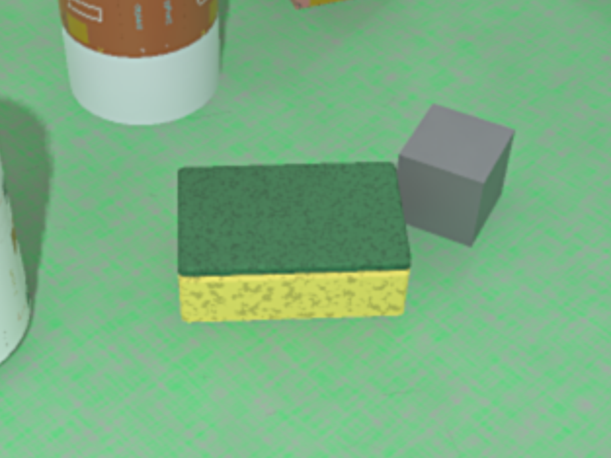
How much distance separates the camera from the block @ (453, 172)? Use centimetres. about 52.1 cm
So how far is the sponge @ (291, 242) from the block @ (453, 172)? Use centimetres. about 7.9 cm
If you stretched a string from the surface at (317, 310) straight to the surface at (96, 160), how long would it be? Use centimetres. about 14.2 cm
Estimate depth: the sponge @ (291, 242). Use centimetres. about 49.5 cm
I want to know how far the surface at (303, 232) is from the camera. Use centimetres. about 49.9 cm
